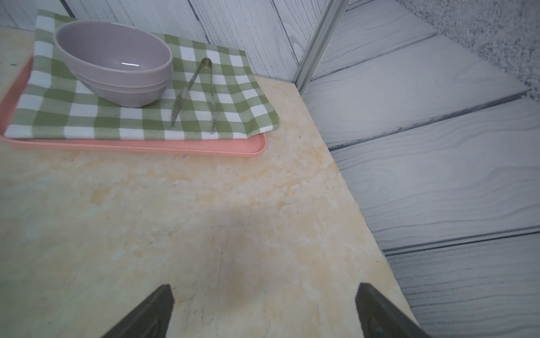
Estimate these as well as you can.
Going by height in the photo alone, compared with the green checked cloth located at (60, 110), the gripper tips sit lower.
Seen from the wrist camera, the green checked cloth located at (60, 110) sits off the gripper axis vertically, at 5.5 cm up.
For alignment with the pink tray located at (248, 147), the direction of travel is left.
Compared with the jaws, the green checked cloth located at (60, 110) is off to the left.
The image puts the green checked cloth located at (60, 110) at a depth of 21.6 cm.
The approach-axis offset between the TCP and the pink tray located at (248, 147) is 21.9 cm.
